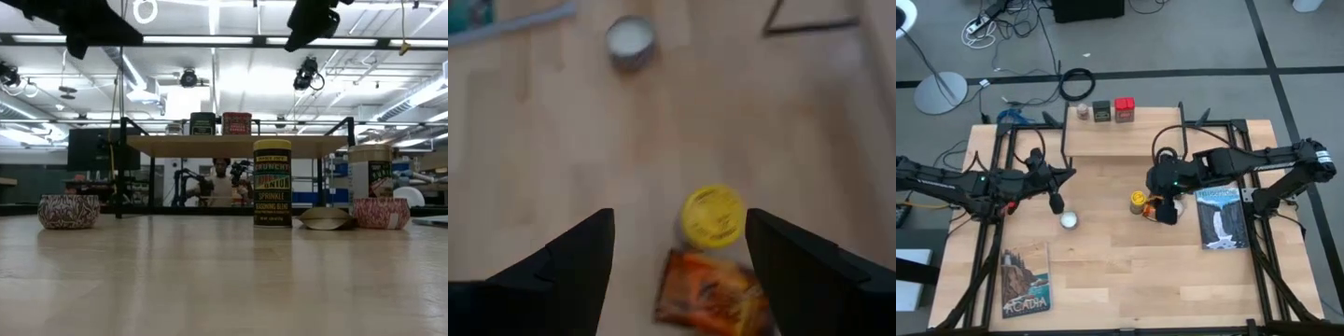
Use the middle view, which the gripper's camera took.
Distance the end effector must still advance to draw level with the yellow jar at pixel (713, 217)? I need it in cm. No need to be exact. 11 centimetres
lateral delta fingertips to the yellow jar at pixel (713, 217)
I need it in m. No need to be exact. Right 0.04 metres
